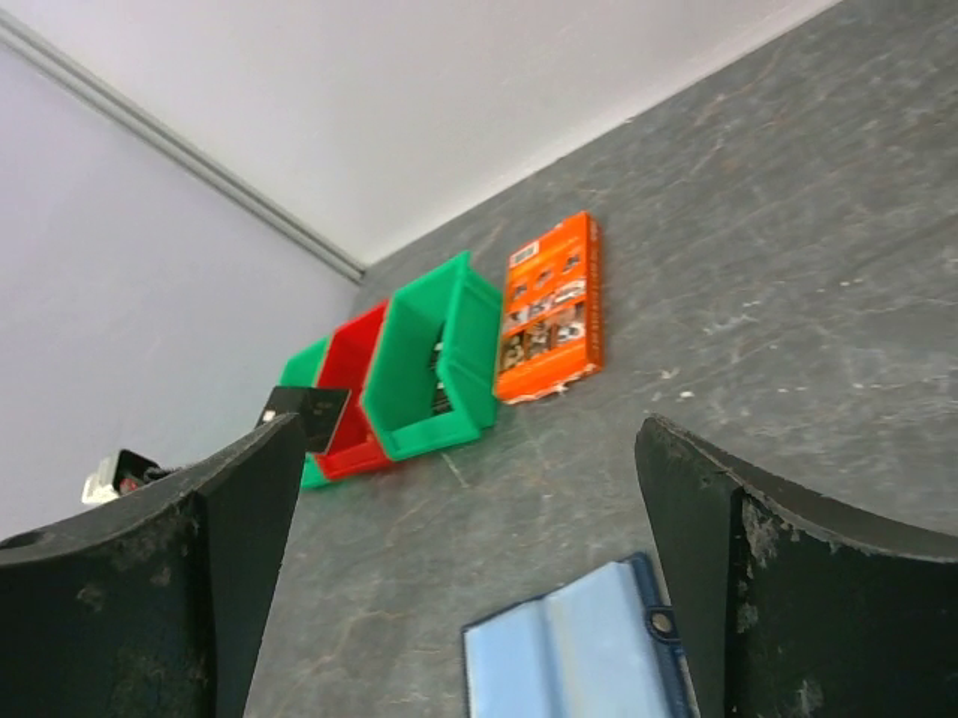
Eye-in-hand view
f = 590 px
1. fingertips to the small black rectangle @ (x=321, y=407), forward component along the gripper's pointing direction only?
194 millimetres.
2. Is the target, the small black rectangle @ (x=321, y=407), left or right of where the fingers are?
Left.
